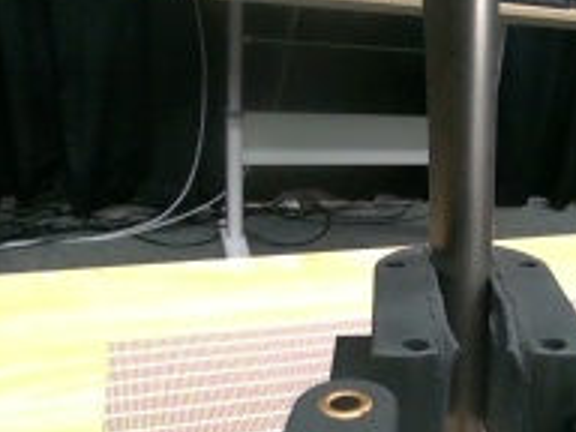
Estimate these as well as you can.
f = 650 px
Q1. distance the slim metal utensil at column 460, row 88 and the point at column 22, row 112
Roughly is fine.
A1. I get 2.0 metres.

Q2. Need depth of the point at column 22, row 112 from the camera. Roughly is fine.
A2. 1.9 metres or so.

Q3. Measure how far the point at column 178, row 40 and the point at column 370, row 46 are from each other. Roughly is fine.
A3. Close to 0.5 metres.

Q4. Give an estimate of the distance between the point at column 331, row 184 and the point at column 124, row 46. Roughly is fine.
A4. 0.8 metres or so.

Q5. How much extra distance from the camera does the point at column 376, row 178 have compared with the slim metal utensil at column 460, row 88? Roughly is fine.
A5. Depth difference is 2.1 metres.

